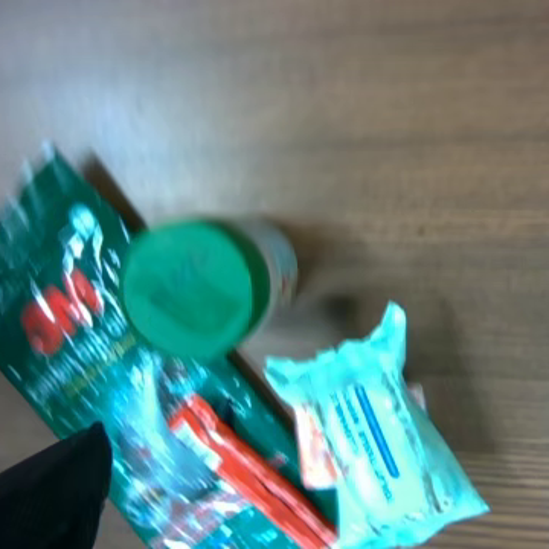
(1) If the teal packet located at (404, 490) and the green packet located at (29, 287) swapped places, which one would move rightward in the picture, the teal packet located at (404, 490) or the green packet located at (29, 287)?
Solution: The green packet
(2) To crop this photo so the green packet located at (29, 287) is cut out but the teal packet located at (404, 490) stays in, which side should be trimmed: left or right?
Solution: Left
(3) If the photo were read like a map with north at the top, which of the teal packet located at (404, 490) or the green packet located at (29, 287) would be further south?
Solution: The teal packet
